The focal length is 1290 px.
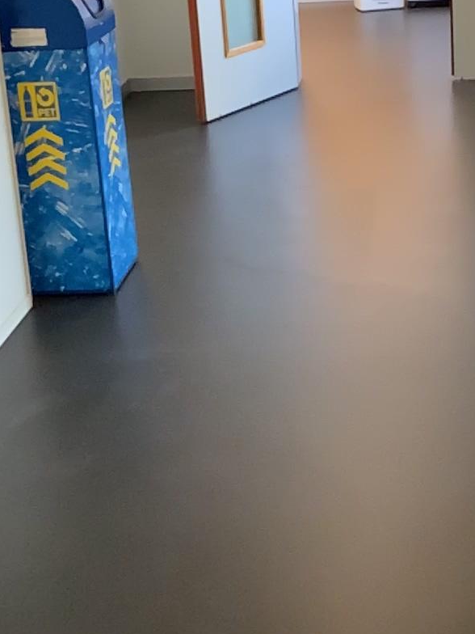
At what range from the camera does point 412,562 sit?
9.08ft

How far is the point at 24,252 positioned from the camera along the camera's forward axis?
4.33 meters

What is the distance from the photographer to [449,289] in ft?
13.7

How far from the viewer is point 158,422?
137 inches

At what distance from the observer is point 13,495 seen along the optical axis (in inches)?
126

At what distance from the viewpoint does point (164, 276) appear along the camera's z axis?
4.52 m

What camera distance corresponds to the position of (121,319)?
13.8 feet
